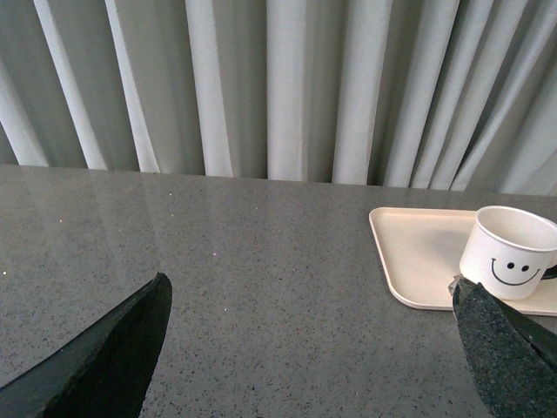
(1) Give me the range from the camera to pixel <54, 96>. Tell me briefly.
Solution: The camera is 0.690 m from pixel <54, 96>.
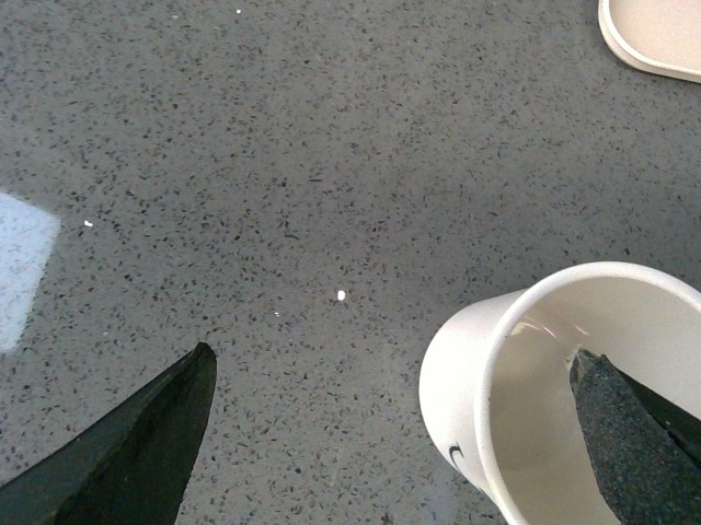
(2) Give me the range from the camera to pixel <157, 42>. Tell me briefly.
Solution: The camera is 0.227 m from pixel <157, 42>.
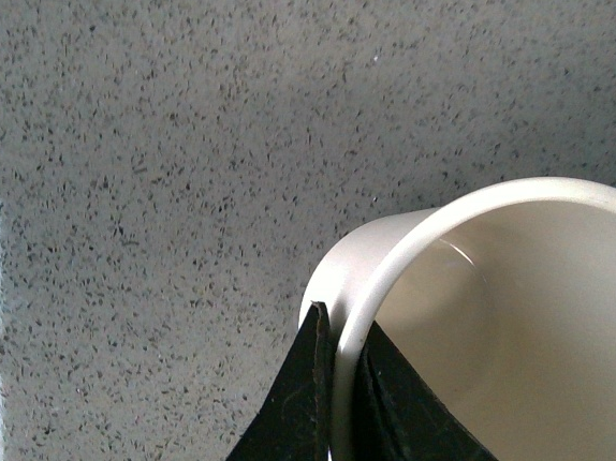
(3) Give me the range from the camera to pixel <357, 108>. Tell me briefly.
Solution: The camera is 0.192 m from pixel <357, 108>.
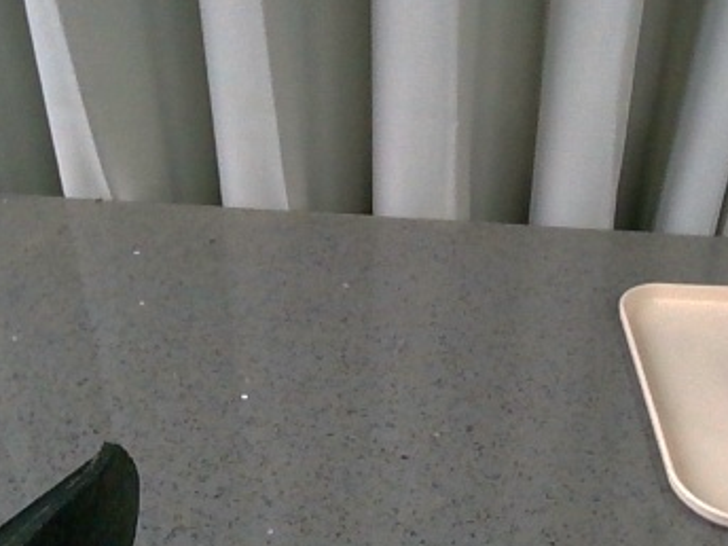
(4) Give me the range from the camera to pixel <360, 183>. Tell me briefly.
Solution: The camera is 0.747 m from pixel <360, 183>.
